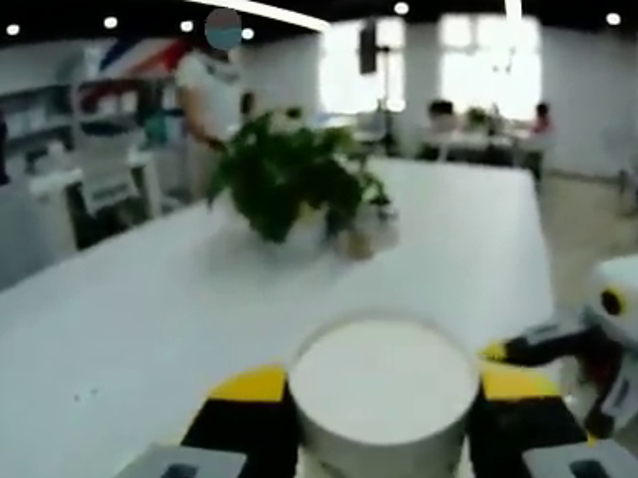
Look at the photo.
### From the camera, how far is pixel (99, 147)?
2.428 m from the camera.

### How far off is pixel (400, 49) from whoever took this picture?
Close to 5.106 m.

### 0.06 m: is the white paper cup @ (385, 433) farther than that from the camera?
Yes.

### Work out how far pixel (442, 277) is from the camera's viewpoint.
It's 0.702 m away.

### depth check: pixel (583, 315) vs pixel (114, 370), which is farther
That would be pixel (114, 370).

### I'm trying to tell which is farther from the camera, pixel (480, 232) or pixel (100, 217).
Pixel (100, 217) is farther.

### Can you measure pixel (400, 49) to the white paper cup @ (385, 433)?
Best guess: 6.064 m.

